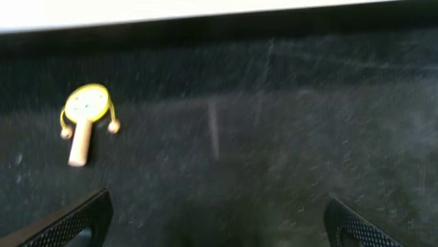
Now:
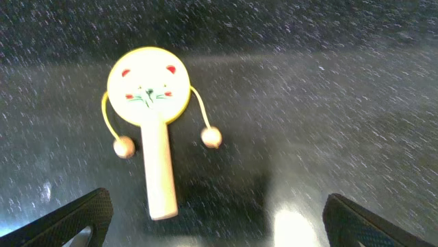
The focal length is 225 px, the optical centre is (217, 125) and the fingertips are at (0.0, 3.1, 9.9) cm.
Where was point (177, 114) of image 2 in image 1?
[98, 117]
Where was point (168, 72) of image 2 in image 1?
[99, 97]
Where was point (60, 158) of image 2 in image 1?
[32, 143]
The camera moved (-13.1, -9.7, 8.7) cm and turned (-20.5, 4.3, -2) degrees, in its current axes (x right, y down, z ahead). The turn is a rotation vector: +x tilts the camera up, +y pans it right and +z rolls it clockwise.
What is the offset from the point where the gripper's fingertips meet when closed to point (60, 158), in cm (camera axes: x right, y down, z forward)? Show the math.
In image 1: (32, 143)
Lens distortion: small
Without the rotation = (32, 143) rotated by (20.5, -4.3, 2) degrees = (-7, 51)
Disparity in y = 51 − 158 = -107 px
Pixels from centre = 51 − 125 = -74 px
Depth = (focal length × move down − pixels from centre × move ahead) / disparity = (225 × (-9.7) − (-74) × 8.7) / (-107) = (-2182.5 − (-643.8)) / (-107) = -1538.7 / (-107) = 14.4 cm
Right of the camera ≈ -10.2 cm
Down from the camera ≈ 2.1 cm
Offset = (right, down, depth) − fingertips = (-10.2, 2.1, 14.4) − (0.0, 3.1, 9.9) = (-10.2, -1.0, 4.5) cm
Between the fingers? no
